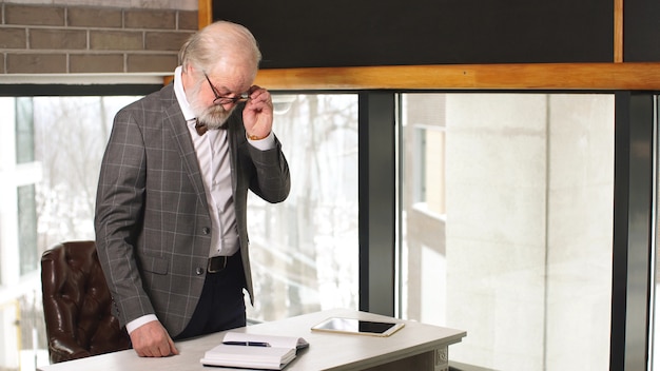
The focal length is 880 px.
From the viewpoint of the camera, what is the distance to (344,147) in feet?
13.3

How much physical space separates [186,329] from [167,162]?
1.80ft

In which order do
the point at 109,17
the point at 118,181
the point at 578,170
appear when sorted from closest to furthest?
1. the point at 118,181
2. the point at 578,170
3. the point at 109,17

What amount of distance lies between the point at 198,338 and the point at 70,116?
1875 mm

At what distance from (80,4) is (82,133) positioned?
653 mm

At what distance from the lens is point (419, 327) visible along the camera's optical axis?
117 inches

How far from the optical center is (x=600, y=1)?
3029mm

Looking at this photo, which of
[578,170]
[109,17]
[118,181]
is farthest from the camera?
[109,17]

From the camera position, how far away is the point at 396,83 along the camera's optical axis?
356 centimetres

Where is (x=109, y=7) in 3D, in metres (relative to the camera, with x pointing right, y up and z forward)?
(-1.02, 0.82, 4.07)

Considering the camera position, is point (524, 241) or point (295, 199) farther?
point (295, 199)

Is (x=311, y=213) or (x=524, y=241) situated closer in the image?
(x=524, y=241)

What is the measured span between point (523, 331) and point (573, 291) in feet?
0.96

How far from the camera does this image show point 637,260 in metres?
3.12

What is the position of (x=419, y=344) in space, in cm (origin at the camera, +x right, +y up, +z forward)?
(28, -50, 278)

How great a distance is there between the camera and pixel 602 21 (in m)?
3.03

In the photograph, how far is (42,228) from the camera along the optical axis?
168 inches

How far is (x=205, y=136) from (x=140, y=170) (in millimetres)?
253

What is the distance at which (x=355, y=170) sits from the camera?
13.2 feet

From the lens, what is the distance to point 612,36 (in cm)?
301

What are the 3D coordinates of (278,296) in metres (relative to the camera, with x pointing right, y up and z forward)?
(-0.26, -0.56, 4.41)

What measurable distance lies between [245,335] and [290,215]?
1630mm

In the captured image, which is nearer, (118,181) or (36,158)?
(118,181)
